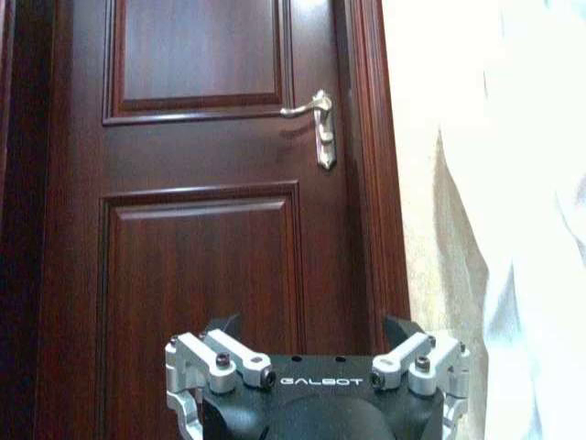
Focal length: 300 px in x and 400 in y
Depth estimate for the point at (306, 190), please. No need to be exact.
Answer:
~70 centimetres
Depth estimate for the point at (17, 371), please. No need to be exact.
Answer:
~58 centimetres
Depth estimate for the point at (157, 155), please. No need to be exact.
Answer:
~69 centimetres
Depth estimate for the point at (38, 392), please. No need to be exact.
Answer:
~61 centimetres
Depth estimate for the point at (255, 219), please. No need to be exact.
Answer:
~68 centimetres
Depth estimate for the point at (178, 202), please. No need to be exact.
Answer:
~68 centimetres
